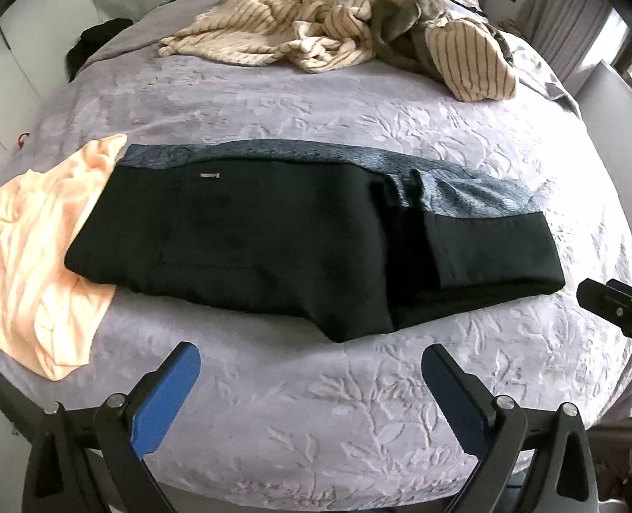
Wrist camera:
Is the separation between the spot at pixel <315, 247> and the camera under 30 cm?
yes
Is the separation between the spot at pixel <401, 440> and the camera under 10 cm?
no
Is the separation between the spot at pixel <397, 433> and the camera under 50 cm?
yes
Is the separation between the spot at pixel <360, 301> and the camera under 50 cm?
yes
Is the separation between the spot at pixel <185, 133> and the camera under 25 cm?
no
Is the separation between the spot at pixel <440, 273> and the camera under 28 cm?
yes
